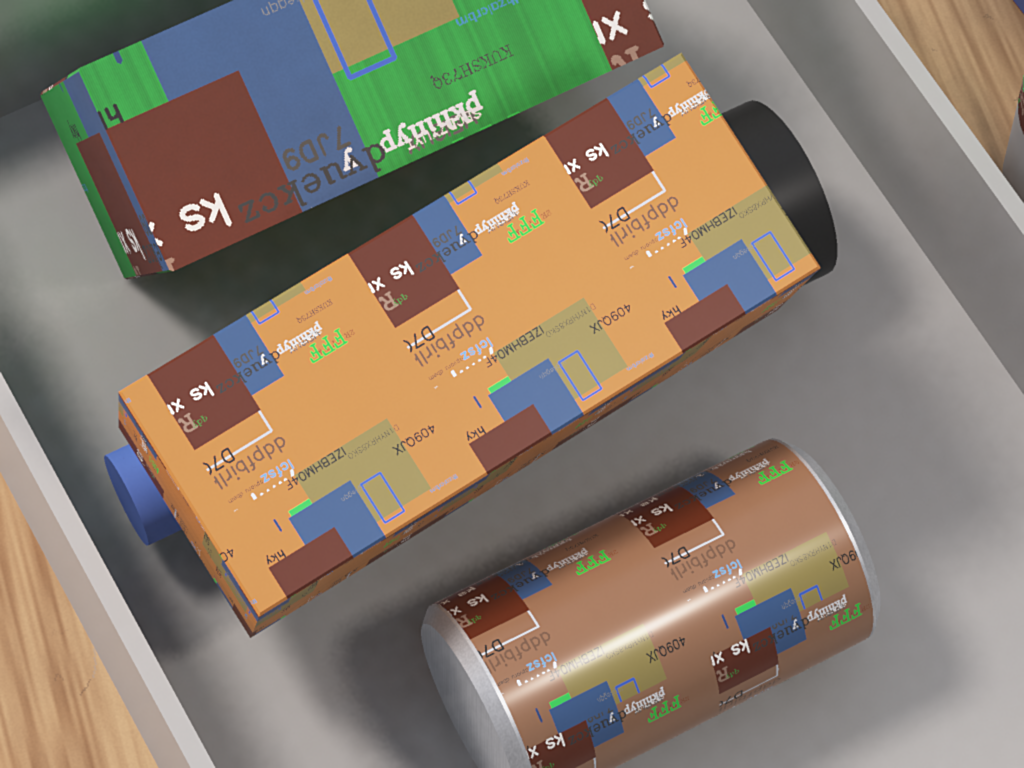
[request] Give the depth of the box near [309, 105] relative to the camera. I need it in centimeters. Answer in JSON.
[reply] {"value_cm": 103.7}
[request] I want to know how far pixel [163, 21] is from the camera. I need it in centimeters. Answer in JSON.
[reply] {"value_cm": 114.7}
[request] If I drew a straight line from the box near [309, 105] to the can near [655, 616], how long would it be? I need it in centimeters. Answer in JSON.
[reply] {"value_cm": 18.7}
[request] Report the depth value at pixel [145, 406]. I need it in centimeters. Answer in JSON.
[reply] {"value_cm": 95.6}
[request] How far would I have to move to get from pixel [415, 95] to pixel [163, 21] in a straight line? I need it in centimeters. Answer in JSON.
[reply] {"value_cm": 13.7}
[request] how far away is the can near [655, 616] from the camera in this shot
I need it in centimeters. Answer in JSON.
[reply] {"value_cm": 98.7}
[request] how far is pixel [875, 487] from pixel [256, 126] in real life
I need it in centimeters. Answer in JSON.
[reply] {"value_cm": 22.3}
